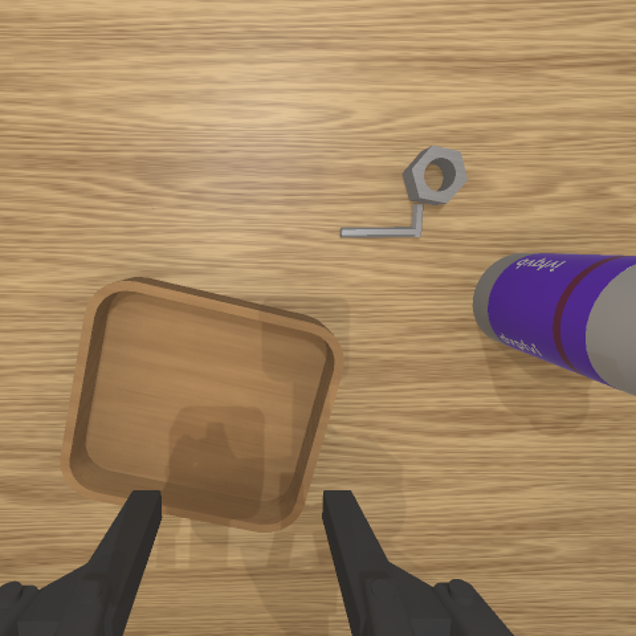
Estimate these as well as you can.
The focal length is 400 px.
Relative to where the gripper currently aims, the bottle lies 12.9 cm right and 4.6 cm up.
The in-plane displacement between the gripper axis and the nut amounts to 10.5 cm right and 11.1 cm up.
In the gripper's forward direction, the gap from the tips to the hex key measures 11.7 cm.
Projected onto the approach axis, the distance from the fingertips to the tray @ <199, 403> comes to 11.9 cm.
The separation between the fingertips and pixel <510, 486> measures 21.9 cm.
